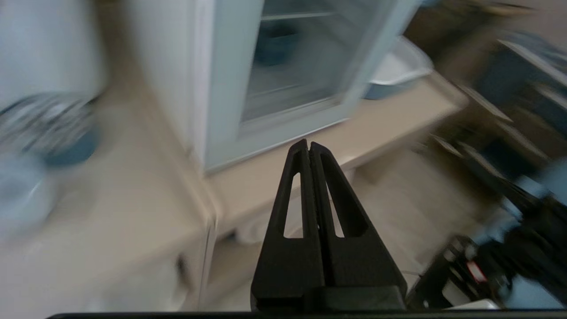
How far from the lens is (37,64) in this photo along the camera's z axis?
16.63 inches

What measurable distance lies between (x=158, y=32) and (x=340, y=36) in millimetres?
341

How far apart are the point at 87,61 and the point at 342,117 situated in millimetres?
505

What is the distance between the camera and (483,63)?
1495 mm

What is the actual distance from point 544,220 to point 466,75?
1.32 meters

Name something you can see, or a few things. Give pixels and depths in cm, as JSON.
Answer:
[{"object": "mini fridge", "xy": [195, 84], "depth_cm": 38.0}]

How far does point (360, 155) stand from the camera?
2.154 feet

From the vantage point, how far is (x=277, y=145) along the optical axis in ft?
1.97

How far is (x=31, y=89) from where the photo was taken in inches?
17.62

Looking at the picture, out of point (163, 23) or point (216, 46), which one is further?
point (163, 23)

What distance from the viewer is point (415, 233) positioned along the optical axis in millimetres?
1715

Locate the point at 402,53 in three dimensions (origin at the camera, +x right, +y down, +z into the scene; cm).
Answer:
(39.9, -36.6, 96.7)

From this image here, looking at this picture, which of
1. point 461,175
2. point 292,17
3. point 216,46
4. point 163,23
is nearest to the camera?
point 216,46

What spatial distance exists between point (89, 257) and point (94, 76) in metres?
0.31

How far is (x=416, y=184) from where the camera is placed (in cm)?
191.0

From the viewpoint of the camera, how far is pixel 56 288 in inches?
14.28

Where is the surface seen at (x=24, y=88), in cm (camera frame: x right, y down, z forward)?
(-40.2, -11.4, 44.2)

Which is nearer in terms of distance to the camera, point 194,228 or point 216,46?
point 216,46
